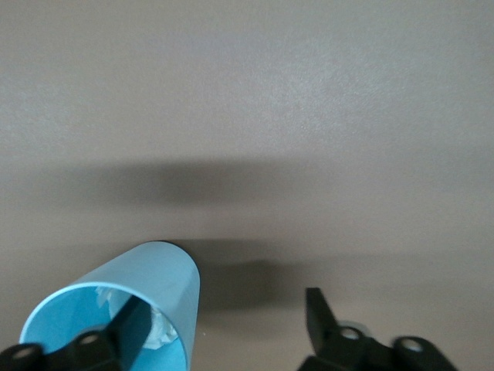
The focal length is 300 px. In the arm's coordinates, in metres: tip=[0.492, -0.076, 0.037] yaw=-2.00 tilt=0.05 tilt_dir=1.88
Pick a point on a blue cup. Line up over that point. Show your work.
Blue cup: pixel (157, 272)
Where the gripper would land: (234, 265)
Offset right in the picture ≈ -0.039 m
Offset up in the picture ≈ 0.015 m (measured parallel to the ground, though from here the point appears below the landing spot)
Picture right, in the arm's axes = (cos(yaw), sin(yaw)) = (cos(-2.00), sin(-2.00)) = (-0.416, -0.909)
Picture up, in the arm's axes = (-sin(yaw), cos(yaw)) = (0.909, -0.416)
Move = offset right * picture right + offset up * picture up = -0.039 * (-0.416, -0.909) + 0.015 * (0.909, -0.416) = (0.030, 0.029) m
Target = tip + move = (0.492, -0.076) + (0.030, 0.029) = (0.522, -0.047) m
Length of the move = sqrt(0.030^2 + 0.029^2) = 0.042 m
Already lined up (within 0.02 m)? 0.042 >= 0.02, so no
